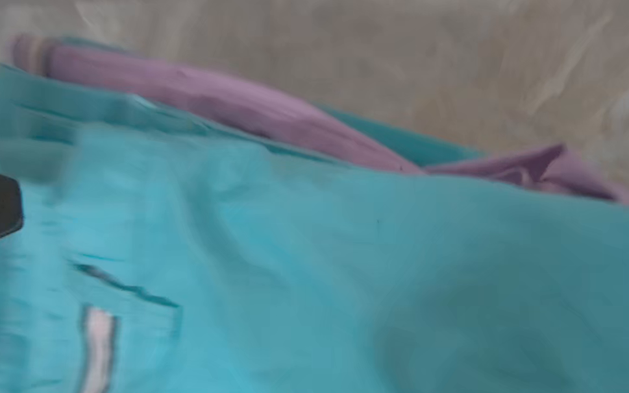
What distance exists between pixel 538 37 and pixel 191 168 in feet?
0.797

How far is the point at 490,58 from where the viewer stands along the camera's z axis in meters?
0.283

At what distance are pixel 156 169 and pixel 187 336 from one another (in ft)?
0.179

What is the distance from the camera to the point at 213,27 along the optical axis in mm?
384

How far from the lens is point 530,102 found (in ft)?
0.870

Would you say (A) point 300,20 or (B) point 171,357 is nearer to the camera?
(B) point 171,357

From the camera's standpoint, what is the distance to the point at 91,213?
0.162 meters

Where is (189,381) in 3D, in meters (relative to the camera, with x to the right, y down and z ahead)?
(-0.042, 0.060, 0.159)

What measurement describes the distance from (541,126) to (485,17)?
85mm

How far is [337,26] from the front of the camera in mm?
336

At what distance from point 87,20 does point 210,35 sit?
0.149 meters

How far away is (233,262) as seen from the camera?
0.484ft

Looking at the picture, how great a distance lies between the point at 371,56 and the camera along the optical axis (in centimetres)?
31.9

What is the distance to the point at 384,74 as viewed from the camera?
1.020ft

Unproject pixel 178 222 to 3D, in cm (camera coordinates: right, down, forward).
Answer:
(-4.4, 0.8, 15.1)

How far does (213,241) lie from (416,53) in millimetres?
218

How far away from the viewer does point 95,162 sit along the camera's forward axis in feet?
0.526

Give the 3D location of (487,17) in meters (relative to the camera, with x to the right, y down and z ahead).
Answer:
(0.121, -0.116, 0.290)

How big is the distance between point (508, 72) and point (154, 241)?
237 mm
